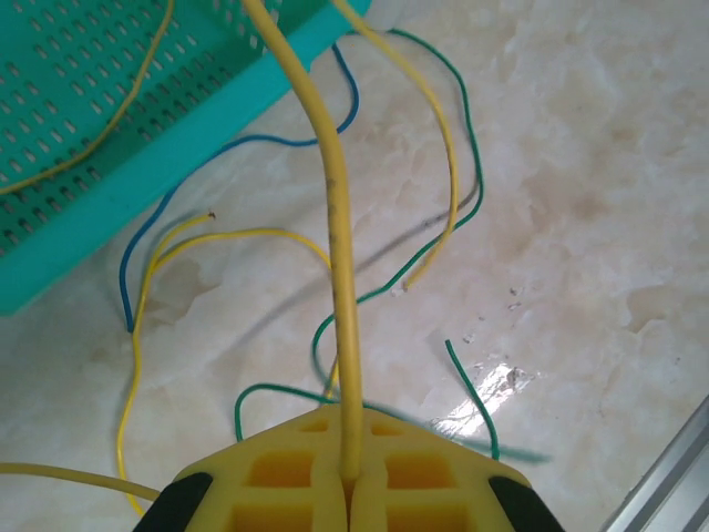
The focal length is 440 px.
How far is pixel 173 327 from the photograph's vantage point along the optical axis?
0.24m

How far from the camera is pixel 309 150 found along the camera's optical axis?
0.28m

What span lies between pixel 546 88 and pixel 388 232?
0.554 feet

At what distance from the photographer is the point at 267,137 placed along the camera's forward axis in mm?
269

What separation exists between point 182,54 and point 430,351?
0.24 meters

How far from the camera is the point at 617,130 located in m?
0.32

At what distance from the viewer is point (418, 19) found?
0.31m

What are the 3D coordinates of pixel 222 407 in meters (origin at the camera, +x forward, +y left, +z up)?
(0.240, 0.069, -0.076)

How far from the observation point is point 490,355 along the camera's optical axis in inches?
10.80

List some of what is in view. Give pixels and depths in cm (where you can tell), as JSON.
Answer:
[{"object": "yellow cable", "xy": [339, 223]}, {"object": "teal basket", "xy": [134, 134], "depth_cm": 25.3}]

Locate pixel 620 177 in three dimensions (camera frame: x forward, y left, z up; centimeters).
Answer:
(31.6, -20.1, 6.7)

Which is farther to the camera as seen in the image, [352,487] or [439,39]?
[439,39]

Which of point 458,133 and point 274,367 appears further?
point 458,133

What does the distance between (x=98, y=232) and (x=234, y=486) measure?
115 millimetres

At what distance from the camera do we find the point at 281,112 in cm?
27.6

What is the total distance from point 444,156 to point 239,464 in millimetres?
262

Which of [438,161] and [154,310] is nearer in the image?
[154,310]

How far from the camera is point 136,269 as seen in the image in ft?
0.80
